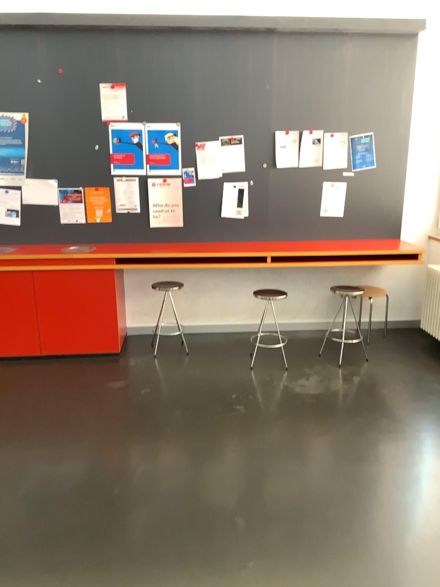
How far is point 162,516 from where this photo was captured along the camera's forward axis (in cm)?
227

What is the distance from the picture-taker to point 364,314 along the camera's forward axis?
480cm

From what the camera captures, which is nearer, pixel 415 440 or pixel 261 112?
pixel 415 440

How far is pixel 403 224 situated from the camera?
4539 millimetres

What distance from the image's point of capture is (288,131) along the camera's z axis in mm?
4254

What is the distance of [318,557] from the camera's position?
79.8 inches

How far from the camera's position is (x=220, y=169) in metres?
4.29

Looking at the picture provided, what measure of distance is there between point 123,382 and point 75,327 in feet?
2.41

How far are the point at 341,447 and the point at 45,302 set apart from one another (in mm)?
2549

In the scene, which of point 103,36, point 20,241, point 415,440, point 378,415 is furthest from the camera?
point 20,241

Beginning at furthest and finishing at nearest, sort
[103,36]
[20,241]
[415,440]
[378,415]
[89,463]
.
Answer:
1. [20,241]
2. [103,36]
3. [378,415]
4. [415,440]
5. [89,463]

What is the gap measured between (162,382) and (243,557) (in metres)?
1.77

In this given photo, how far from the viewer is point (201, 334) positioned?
15.4 ft

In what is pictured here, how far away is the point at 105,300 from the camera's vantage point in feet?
13.1

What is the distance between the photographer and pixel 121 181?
4.25 metres

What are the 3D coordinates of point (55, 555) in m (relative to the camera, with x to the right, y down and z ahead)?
(-0.69, 1.12, 2.04)

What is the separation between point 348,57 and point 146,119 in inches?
70.4

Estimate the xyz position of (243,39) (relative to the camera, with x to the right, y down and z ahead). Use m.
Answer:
(0.20, -2.05, 4.03)

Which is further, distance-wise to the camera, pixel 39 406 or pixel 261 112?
pixel 261 112

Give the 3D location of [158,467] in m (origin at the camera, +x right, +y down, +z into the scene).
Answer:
(-0.33, 0.97, 2.62)

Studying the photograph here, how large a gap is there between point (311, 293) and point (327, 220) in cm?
74

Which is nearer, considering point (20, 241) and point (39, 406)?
point (39, 406)

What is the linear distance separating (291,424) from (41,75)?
3352 millimetres
